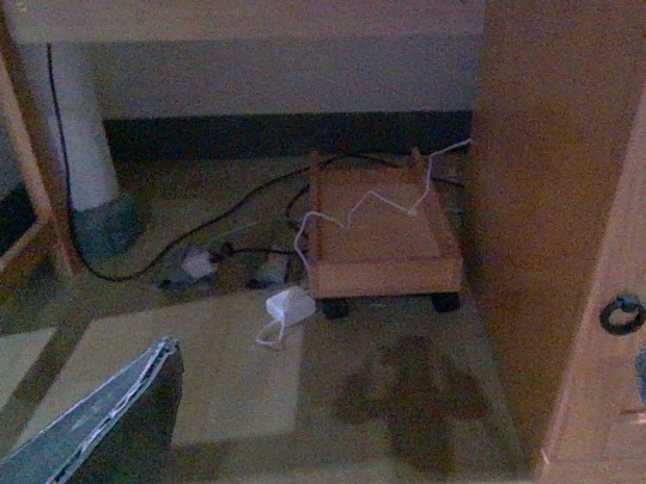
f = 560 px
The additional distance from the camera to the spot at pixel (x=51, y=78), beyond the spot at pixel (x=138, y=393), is eighty-eight centimetres.
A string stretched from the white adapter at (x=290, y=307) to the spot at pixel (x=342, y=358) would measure thirteen centimetres.
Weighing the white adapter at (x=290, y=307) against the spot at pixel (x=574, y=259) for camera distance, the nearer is the spot at pixel (x=574, y=259).
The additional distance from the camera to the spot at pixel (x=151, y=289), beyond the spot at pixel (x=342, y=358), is seventeen centimetres.
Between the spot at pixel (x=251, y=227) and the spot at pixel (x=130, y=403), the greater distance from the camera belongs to the spot at pixel (x=251, y=227).
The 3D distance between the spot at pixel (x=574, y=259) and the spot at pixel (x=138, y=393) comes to fifty centimetres.
